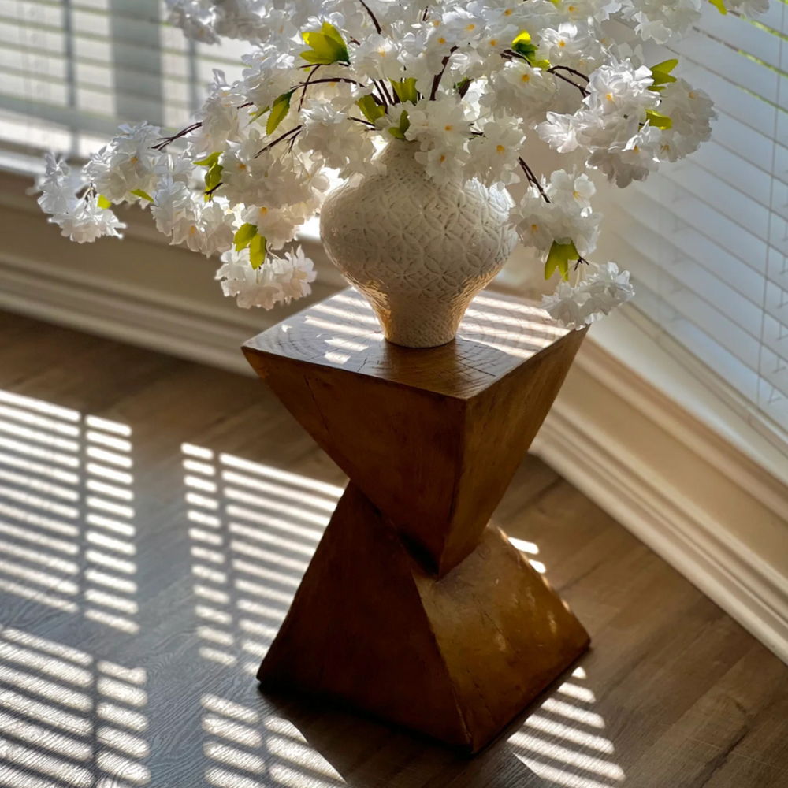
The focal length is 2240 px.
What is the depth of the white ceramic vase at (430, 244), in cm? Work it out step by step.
Opposite edges: (494, 188), (388, 341)
Physical span ≈ 21.6 cm
Span in the image = √((494 − 388)² + (341 − 188)²) = 186 px
Distance = focal length × physical span ÷ span in the image = 2240 × 21.6 ÷ 186 = 260.1 cm
